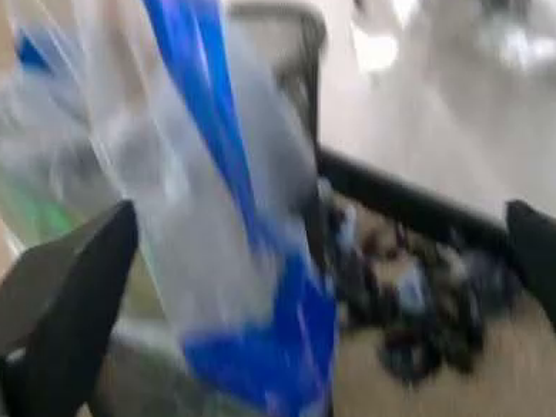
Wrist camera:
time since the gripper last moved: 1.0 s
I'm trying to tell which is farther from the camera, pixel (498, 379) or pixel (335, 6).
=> pixel (335, 6)
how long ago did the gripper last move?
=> it last moved 1.0 s ago.
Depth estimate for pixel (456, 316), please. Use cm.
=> 47.8
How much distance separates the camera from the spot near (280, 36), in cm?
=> 35.5
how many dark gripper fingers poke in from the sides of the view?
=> there are two, one on each side.
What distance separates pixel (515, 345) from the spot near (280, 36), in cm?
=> 32.0
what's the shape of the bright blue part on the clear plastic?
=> a long slanted strip that widens at the bottom
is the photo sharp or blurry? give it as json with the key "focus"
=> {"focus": "blurry"}
